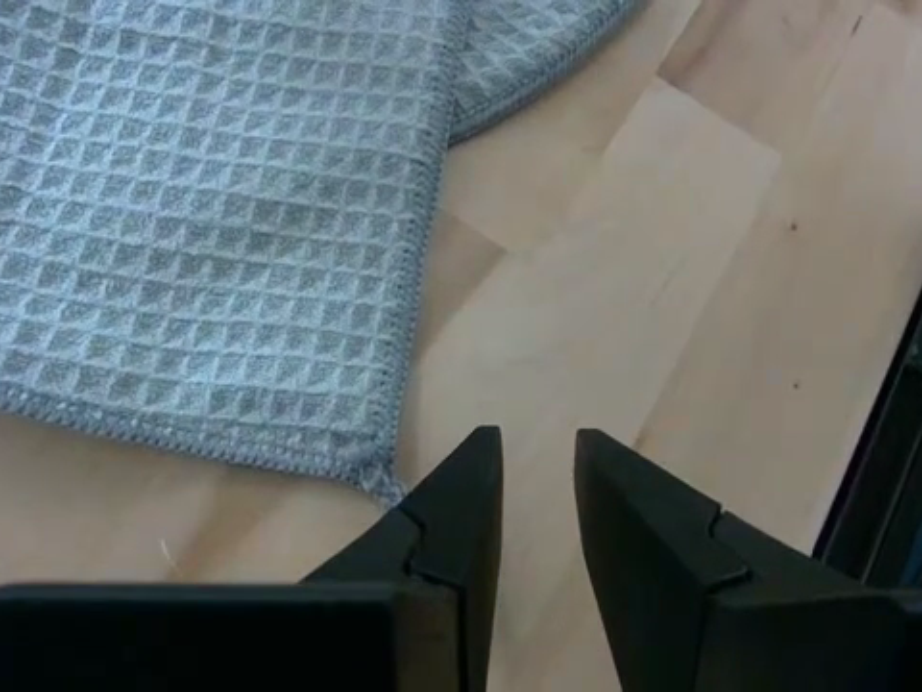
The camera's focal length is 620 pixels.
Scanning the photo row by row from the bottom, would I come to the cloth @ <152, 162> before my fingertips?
No.
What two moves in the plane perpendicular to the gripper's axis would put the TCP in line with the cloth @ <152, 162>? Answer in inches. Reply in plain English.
To center the cloth @ <152, 162> on the tool axis, the gripper moves 3.5in to the left and 1.9in up.
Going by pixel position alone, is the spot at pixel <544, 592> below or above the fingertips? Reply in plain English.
In the frame, the spot at pixel <544, 592> is below the fingertips.
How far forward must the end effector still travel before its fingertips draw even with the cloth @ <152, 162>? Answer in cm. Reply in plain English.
To be level with the cloth @ <152, 162>, the gripper must still advance 5.7cm.
